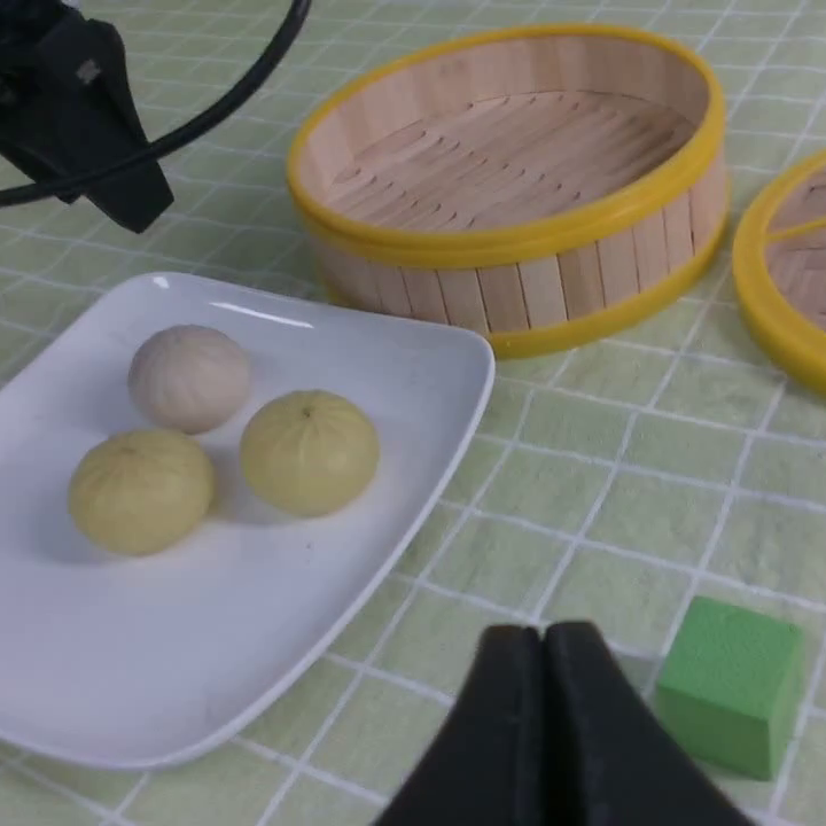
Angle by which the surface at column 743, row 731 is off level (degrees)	90°
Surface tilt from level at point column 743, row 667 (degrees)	1°
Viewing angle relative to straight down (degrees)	51°
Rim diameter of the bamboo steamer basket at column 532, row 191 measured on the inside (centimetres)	22 cm
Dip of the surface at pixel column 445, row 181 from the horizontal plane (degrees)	2°
